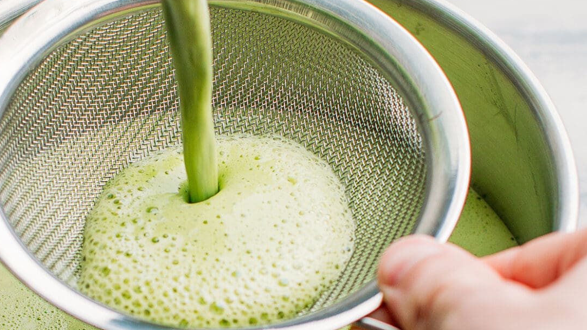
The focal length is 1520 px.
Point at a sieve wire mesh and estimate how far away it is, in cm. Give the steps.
Position in the image: (249, 98)
Endpoints: (0, 125), (417, 125)
Size in pixels = 417 - 0 = 417 px
True size ≈ 12.3 cm
Depth = focal length * true size / size in pixels = 1520 * 12.3 / 417 = 44.8 cm
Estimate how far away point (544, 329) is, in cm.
30.4
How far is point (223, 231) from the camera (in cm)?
41.2
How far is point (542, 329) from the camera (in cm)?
30.4
